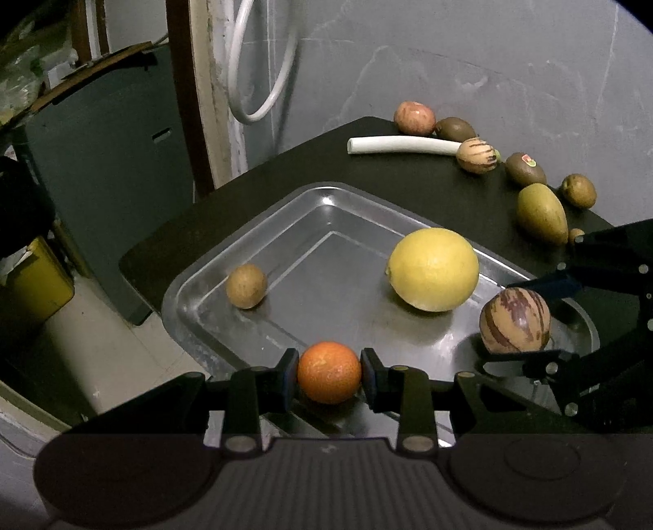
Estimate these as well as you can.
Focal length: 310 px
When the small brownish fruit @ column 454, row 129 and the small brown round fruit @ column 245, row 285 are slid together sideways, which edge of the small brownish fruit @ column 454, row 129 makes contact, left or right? Left
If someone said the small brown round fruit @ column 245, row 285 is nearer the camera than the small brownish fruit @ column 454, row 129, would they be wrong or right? Right
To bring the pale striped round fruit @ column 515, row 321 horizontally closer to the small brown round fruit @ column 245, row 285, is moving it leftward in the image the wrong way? No
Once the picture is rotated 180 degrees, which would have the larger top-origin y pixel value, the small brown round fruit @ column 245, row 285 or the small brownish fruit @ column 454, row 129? The small brownish fruit
